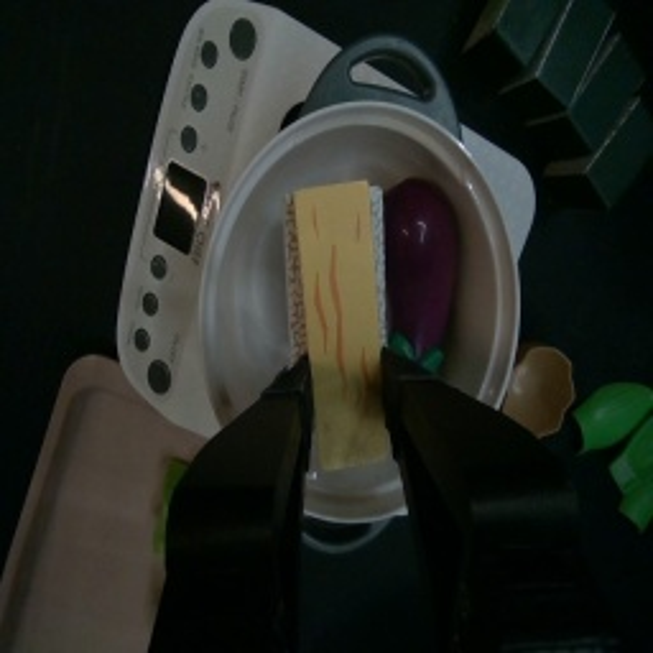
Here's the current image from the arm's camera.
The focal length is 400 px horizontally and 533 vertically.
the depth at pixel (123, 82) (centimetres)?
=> The camera is 19.8 cm from pixel (123, 82).
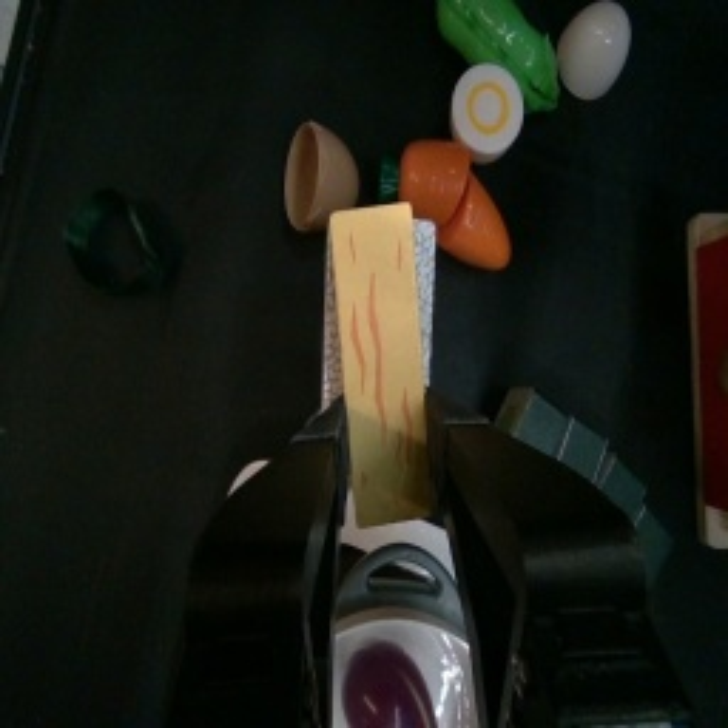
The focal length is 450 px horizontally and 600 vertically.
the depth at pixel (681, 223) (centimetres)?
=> The camera is 29.5 cm from pixel (681, 223).
